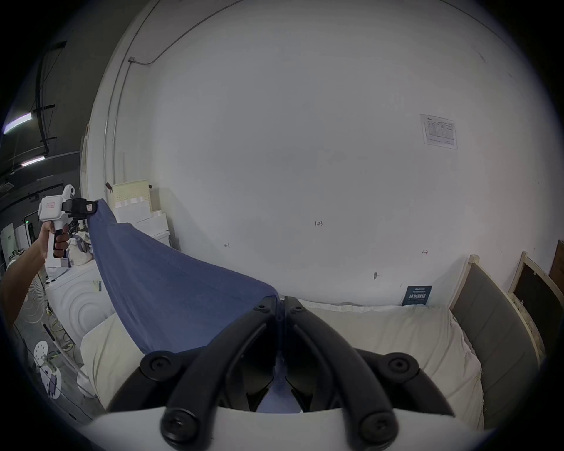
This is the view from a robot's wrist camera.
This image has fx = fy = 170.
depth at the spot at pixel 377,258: 0.78 m.
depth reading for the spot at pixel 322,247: 0.88 m.
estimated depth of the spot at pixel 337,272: 0.88 m.
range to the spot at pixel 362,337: 0.59 m.
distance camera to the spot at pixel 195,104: 0.95 m.
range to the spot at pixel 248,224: 1.02 m.
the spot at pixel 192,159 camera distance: 1.08 m.
